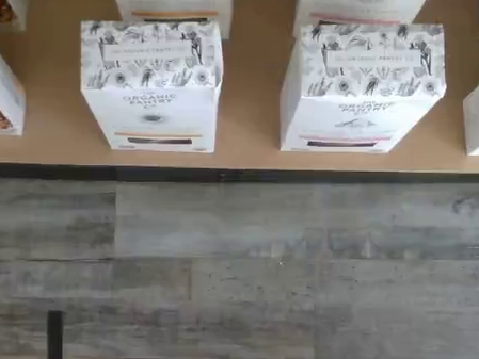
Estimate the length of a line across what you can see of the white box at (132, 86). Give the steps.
Physical span ≈ 12.2 cm
Opposite edges: (81, 86), (221, 86)
Span in pixels = 221 - 81 = 140 px
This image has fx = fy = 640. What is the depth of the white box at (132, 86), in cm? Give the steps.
Distance = focal length × physical span / span in pixels = 640 × 12.2 / 140 = 55.8 cm
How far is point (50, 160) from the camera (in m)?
0.75
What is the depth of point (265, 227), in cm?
79.3
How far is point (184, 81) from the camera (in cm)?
55.6
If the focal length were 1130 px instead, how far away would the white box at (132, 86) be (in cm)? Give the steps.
Distance = focal length × physical span / span in pixels = 1130 × 12.2 / 140 = 98.5 cm
